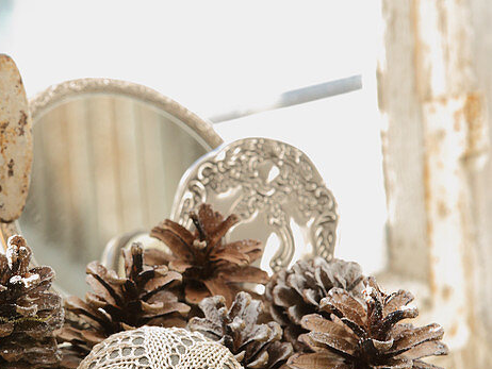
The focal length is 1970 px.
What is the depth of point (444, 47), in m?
1.059
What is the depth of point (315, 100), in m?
1.057
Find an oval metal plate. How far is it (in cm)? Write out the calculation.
Position in the image: (4, 138)
Edge pixels: (0, 55), (9, 221)
Span in the image = √((9 - 0)² + (221 - 55)²) = 166 px
True span ≈ 6.7 cm
Distance = focal length · true span / span in the image = 1970 · 6.7 / 166 = 79.5 cm
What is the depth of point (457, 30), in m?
1.063
